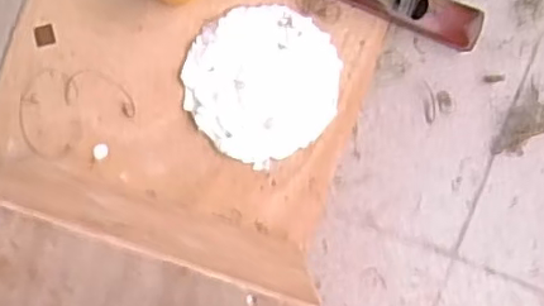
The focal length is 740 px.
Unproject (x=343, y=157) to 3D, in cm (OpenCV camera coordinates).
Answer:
(8.6, 0.6, 89.3)

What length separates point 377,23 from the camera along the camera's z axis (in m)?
0.886

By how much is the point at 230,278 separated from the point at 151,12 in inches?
15.82

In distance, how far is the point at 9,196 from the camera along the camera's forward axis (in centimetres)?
59.7

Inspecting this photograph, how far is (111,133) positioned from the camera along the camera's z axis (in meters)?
0.878

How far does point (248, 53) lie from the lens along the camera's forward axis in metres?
0.874

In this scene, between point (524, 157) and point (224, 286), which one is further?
point (524, 157)

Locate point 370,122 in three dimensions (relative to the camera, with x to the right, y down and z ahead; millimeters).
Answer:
(118, -37, 891)

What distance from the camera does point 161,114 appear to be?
877 mm

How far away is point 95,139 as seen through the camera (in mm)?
878

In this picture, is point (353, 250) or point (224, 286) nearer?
point (224, 286)

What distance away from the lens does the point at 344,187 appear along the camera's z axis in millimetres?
896

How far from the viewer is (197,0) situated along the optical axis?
87.6cm

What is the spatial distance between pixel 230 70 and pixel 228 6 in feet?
0.244

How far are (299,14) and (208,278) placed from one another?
1.315ft

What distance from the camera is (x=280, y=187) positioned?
0.891m

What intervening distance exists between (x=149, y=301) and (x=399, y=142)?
41.8 centimetres

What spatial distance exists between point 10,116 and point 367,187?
429 mm

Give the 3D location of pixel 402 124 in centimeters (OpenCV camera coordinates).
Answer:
(15.8, -3.4, 89.3)

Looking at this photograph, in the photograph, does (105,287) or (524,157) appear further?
(524,157)

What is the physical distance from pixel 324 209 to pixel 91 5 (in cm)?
36.4
